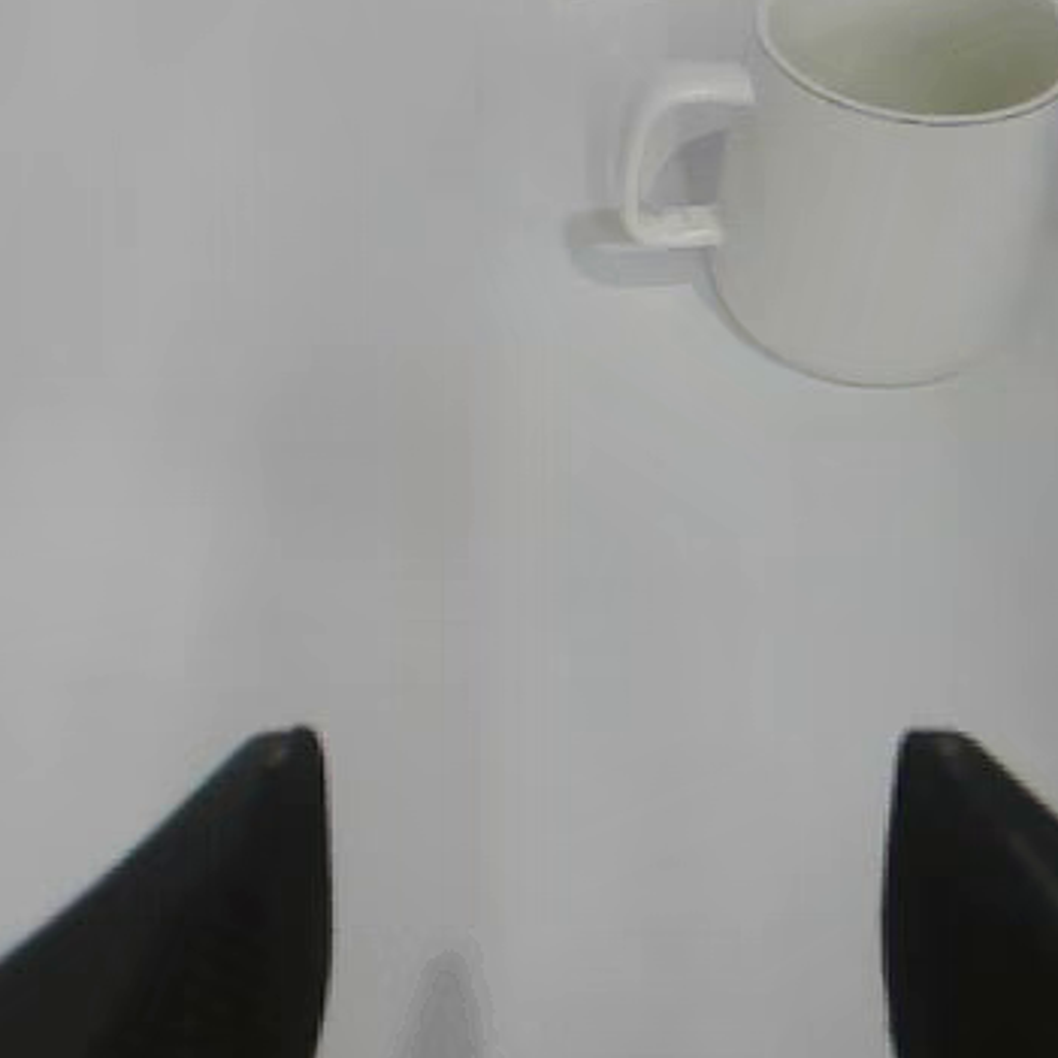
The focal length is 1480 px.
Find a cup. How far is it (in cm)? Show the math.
Location: (869, 234)
Opposite edges: (656, 78), (1043, 216)
Size in pixels = √((1043 - 656)² + (216 - 78)²) = 411 px
Real size ≈ 10.5 cm
Distance from the camera = focal length · real size / size in pixels = 1480 · 10.5 / 411 = 37.8 cm
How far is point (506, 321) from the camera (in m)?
0.421
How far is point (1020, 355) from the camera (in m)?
0.415
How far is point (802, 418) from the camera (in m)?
0.397
